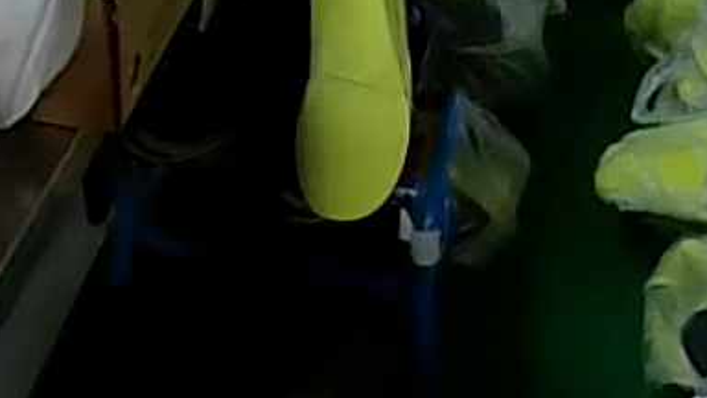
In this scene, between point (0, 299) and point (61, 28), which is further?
point (0, 299)

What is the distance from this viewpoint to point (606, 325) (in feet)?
5.10

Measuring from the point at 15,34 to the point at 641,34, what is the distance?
1618 millimetres

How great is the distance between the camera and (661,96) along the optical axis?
5.590 feet

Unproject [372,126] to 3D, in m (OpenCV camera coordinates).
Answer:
(0.017, -0.066, 0.967)

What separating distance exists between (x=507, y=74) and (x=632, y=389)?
597mm

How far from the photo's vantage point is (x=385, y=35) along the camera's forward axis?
101.3 cm

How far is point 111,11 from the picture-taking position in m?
0.59

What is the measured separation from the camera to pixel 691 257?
4.765 ft

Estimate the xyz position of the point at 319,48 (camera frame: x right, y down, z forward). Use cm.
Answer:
(-3.2, -14.1, 100.5)

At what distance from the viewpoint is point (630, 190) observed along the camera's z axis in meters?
1.57

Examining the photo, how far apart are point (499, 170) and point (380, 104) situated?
2.254ft

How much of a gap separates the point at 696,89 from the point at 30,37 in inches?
54.16

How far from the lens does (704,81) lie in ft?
5.45

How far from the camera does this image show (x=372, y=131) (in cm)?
96.4

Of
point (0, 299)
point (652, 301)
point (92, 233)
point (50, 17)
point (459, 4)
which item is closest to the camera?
point (50, 17)

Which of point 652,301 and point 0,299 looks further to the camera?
point 652,301

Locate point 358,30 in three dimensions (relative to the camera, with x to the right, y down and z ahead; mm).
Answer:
(4, -158, 1009)

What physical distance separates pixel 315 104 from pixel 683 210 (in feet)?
2.40

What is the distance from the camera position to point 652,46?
1.92 metres

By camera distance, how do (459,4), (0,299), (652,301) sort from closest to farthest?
1. (0,299)
2. (652,301)
3. (459,4)

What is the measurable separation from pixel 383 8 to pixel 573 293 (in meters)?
0.75
